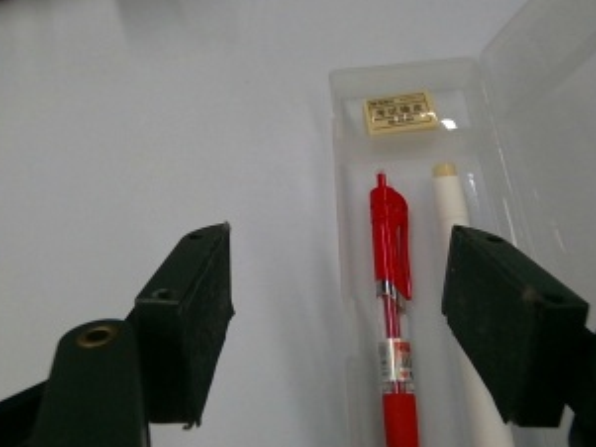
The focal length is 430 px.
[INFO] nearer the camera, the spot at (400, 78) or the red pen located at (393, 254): The red pen located at (393, 254).
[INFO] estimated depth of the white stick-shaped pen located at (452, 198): 7.2in.
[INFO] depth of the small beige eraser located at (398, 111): 8.1in.
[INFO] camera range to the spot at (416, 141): 8.4in.
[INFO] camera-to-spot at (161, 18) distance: 11.0in.
